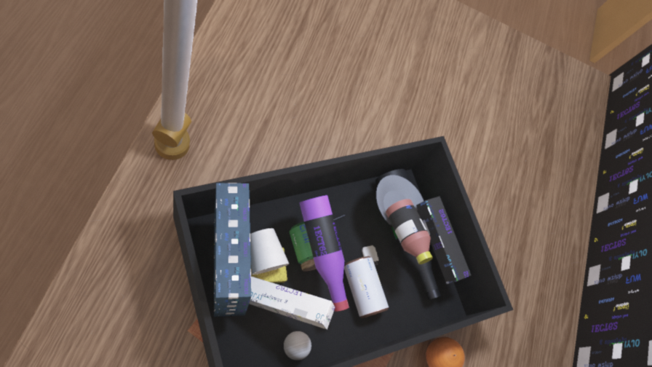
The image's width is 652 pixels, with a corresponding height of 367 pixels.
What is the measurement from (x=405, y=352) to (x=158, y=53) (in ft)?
5.566

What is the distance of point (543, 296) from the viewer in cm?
132.4

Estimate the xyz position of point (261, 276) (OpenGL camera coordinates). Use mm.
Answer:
(-135, -195, -1127)

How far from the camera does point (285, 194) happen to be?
1.217 meters

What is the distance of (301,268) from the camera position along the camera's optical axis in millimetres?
1188

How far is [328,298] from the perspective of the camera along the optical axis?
118.0cm

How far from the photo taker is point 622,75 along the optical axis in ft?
5.230

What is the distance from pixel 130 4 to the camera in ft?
7.670

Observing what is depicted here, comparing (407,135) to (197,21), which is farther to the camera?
(197,21)

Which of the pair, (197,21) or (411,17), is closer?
(411,17)

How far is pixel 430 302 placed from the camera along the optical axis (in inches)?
48.75

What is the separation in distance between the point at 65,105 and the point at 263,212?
1314 mm

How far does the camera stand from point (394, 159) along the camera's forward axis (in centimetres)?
121.5

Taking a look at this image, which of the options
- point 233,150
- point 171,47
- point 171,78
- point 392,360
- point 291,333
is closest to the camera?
point 171,47

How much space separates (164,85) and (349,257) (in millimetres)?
557

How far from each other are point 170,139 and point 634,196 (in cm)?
110.7

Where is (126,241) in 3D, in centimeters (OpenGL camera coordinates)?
(-41.5, -12.0, -111.5)
